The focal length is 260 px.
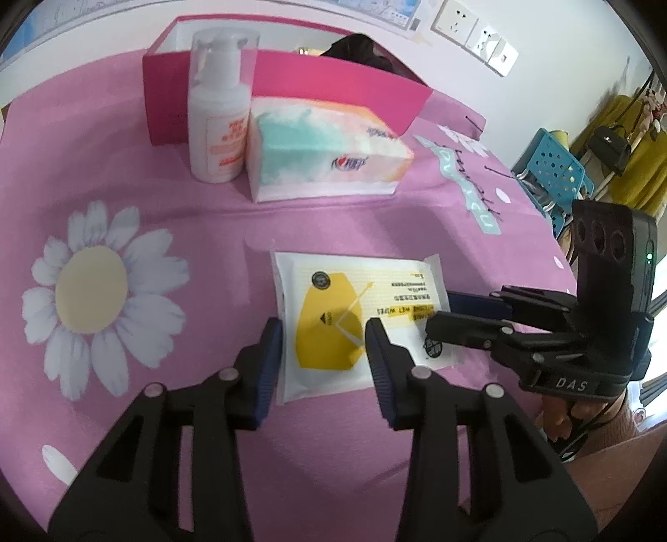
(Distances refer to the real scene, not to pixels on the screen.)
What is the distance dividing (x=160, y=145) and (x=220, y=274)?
0.492 ft

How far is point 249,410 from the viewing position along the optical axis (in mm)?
67

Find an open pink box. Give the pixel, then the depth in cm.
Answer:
[334, 84], 19.3 cm

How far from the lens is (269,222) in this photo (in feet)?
0.581

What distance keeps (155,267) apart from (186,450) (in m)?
0.109

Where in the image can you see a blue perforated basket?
[555,167]

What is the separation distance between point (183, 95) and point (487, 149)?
1.947ft

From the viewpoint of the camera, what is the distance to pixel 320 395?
13.0 centimetres

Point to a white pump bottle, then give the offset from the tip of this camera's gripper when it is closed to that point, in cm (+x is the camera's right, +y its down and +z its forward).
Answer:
(217,117), offset (-6.7, -12.9, 0.5)

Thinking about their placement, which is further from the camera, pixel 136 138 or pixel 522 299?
pixel 136 138

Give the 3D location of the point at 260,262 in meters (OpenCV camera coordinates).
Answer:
(-0.039, -0.001, 0.160)

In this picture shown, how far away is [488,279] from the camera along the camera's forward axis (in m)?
0.220

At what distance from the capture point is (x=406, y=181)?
0.258m

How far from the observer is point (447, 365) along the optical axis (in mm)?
153

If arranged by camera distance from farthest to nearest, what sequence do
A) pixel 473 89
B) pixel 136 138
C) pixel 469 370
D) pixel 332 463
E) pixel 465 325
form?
pixel 473 89, pixel 136 138, pixel 469 370, pixel 465 325, pixel 332 463

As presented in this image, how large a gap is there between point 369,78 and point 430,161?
0.148 m

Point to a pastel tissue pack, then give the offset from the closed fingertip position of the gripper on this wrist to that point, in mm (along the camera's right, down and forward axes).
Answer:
[325,146], offset (2, -113, 27)

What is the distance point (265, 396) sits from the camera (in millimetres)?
79

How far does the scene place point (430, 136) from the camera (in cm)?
36.2

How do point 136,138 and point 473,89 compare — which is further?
point 473,89

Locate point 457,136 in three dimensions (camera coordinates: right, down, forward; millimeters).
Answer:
(271, -257, 421)

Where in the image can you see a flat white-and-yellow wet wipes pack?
(329, 292)
